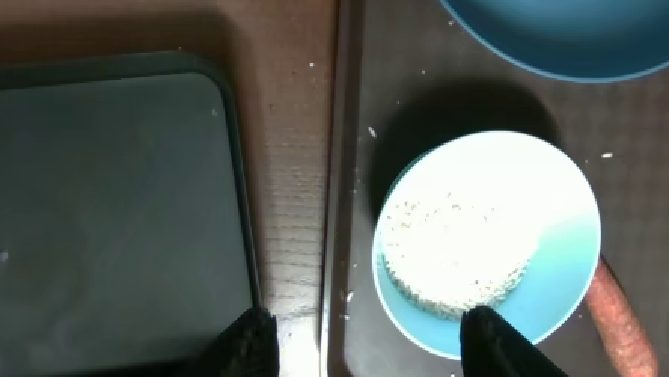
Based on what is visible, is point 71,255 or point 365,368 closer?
point 71,255

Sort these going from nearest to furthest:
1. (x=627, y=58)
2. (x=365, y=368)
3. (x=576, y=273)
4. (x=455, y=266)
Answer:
(x=627, y=58) < (x=576, y=273) < (x=455, y=266) < (x=365, y=368)

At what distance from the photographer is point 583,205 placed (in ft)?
0.806

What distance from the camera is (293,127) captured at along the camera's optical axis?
0.266 m

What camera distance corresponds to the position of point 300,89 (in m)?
0.262

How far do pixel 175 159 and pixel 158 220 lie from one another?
0.035 metres

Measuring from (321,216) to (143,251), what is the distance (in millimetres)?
97

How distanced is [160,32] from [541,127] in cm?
21.5

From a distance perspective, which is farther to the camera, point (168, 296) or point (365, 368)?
point (365, 368)

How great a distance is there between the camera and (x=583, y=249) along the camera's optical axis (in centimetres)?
25.3

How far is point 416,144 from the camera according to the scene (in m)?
0.272

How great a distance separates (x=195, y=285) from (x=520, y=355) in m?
0.234

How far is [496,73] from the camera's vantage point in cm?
26.7

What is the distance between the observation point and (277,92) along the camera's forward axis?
0.856 ft

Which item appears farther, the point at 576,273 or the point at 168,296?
the point at 168,296

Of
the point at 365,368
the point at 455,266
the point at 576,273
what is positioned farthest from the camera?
the point at 365,368

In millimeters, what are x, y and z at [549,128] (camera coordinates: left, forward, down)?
(-126, 278, -35)

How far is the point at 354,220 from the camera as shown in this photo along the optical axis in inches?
11.00

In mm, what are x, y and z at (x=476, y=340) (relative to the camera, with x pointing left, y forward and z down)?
(-25, 86, 27)

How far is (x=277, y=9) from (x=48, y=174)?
14.4 centimetres

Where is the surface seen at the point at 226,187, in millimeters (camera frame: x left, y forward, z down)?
(57, 268, -1)

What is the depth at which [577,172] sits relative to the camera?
235 mm
